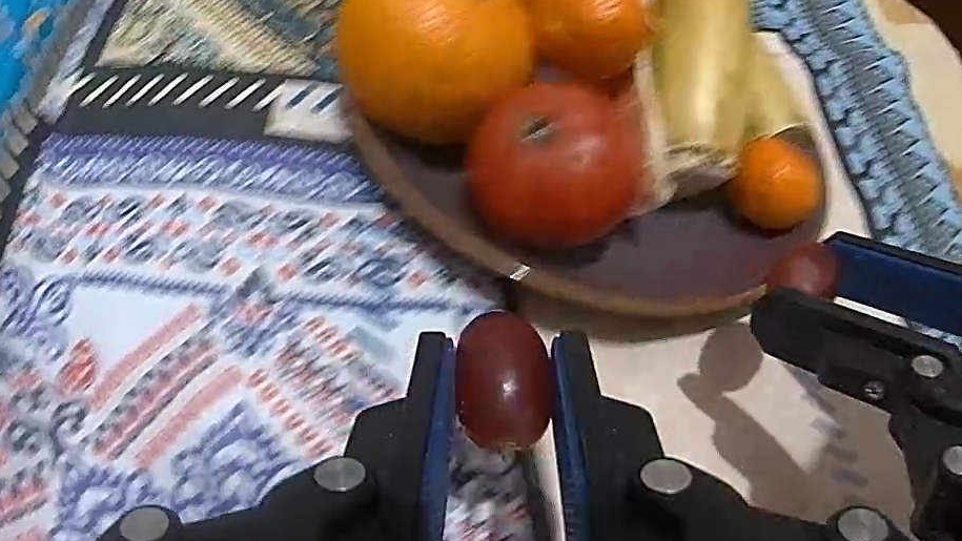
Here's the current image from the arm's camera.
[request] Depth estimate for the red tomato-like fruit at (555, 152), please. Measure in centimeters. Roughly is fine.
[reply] 17 centimeters.
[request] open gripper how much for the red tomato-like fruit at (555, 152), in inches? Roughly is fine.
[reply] 2 inches or so.
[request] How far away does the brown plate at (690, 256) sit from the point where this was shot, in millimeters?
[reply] It's roughly 213 millimeters from the lens.
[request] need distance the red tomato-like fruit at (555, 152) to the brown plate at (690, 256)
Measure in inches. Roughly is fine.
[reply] I get 3 inches.
